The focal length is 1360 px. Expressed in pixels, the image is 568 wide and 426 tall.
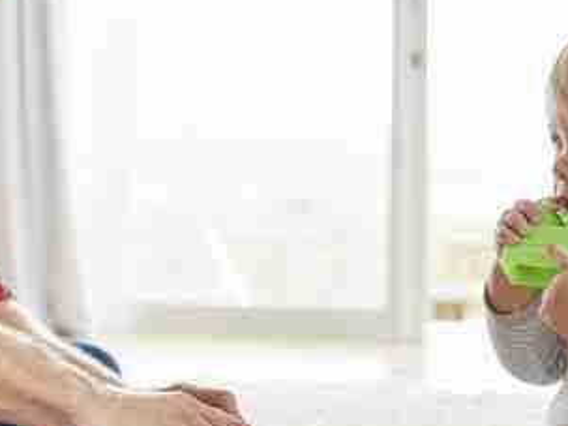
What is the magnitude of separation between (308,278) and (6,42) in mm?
1169

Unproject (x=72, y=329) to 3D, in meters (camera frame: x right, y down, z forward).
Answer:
(-0.62, 0.34, 3.93)

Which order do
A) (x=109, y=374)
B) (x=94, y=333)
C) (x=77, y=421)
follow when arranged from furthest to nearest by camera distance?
(x=94, y=333) > (x=109, y=374) > (x=77, y=421)

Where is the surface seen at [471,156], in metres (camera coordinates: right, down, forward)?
(0.58, -0.18, 4.34)

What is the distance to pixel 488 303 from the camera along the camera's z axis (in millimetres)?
1221

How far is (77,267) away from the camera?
3.97m

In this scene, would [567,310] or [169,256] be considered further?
[169,256]

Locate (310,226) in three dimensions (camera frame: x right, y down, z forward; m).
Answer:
(0.08, 0.04, 4.22)

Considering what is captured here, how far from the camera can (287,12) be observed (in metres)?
4.22

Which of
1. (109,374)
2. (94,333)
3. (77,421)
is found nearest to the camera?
(77,421)

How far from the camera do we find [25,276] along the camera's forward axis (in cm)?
399

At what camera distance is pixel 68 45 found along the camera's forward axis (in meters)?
4.05

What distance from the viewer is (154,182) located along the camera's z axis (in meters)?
4.36

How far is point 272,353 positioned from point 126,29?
4.04 feet

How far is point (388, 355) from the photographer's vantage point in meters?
3.56

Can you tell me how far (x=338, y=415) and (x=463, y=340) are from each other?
5.57 ft

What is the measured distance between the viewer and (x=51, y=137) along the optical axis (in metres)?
3.98

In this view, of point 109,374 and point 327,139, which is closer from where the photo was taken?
point 109,374

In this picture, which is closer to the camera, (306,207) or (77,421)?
(77,421)

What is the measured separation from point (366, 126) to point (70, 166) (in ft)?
2.98

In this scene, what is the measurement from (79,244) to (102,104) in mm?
509

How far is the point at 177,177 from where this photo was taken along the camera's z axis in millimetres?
4341

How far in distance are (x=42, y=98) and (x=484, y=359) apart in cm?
150
